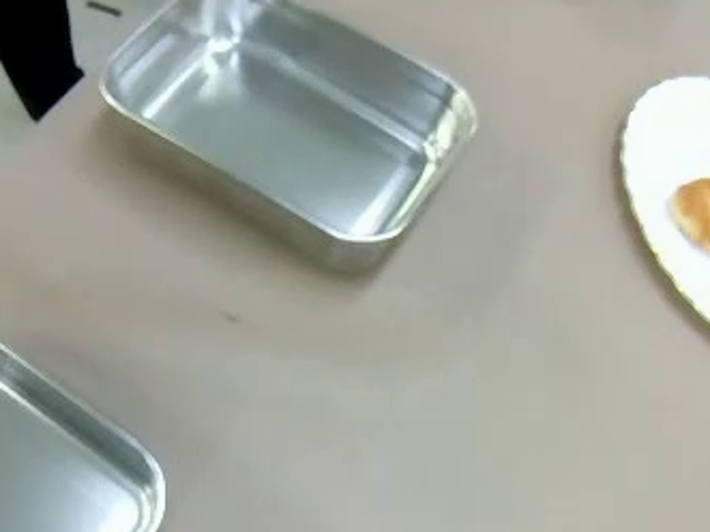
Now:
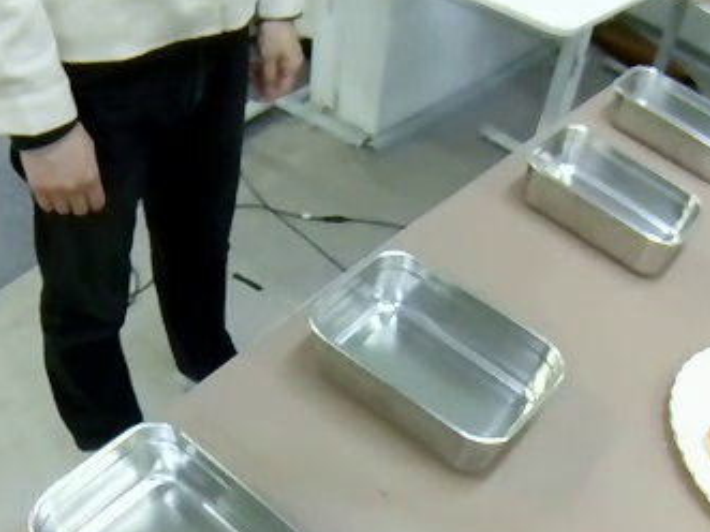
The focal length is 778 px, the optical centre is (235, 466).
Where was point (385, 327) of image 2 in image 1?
[223, 69]
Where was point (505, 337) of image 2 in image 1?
[390, 75]
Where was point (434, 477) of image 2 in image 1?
[302, 283]
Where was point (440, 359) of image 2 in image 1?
[302, 111]
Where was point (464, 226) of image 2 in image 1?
out of view
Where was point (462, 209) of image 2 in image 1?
out of view
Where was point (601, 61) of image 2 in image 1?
out of view
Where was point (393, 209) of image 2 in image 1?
out of view
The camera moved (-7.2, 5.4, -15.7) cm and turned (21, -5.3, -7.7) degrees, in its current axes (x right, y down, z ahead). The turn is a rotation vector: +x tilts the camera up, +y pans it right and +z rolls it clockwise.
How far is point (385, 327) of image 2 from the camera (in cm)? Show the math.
Match in image 1: (223, 69)
Lens distortion: too large to triangulate
Depth by eye ≈ 64.0 cm
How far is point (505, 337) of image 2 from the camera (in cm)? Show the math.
Match in image 1: (390, 75)
Lens distortion: too large to triangulate
Depth by eye ≈ 59.7 cm
